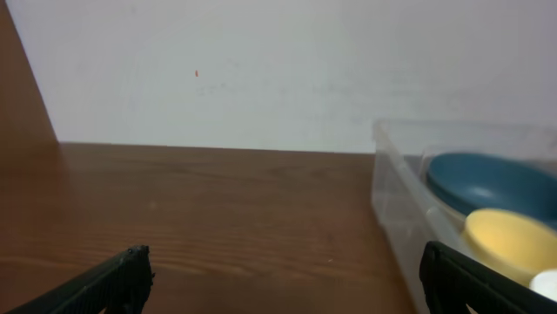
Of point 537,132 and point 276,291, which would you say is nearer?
point 276,291

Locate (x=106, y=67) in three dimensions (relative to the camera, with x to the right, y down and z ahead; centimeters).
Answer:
(-35.7, -18.5, 57.6)

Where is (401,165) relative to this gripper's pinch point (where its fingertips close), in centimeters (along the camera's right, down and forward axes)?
(13.3, -2.6, 21.0)

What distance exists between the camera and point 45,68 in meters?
0.581

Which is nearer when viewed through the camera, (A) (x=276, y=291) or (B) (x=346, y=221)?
(A) (x=276, y=291)

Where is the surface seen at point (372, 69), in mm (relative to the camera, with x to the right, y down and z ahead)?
(182, -175, 558)

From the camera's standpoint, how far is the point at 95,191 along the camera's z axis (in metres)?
0.486

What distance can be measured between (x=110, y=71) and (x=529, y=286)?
2.312ft

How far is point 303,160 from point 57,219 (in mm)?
440

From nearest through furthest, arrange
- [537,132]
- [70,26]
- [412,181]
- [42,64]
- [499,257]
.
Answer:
[499,257], [412,181], [537,132], [70,26], [42,64]

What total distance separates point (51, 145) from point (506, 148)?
0.906 metres

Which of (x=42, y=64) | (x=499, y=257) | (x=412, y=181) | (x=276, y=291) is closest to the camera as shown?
(x=499, y=257)

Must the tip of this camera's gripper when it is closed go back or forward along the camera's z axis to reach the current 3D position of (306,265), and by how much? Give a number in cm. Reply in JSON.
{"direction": "forward", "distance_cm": 25.8}

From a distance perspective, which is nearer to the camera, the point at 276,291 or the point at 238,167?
the point at 276,291

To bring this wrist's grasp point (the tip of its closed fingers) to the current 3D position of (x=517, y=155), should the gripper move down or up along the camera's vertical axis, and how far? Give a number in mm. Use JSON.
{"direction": "up", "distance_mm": 37}

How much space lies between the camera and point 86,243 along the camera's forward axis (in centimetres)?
37.3

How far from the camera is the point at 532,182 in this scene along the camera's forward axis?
1.218ft

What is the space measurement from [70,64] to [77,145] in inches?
7.27

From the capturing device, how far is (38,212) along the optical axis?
43.0 centimetres

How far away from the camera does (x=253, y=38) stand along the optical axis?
53.9 centimetres

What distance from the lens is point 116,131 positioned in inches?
25.26

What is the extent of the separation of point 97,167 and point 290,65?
43.4 cm

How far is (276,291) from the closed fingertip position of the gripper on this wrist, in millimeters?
250

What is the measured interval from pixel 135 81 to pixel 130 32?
0.095 meters

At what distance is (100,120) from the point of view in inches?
24.88

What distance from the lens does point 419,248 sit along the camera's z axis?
0.281 metres

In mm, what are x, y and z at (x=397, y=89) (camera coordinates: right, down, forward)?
(239, -139, 575)
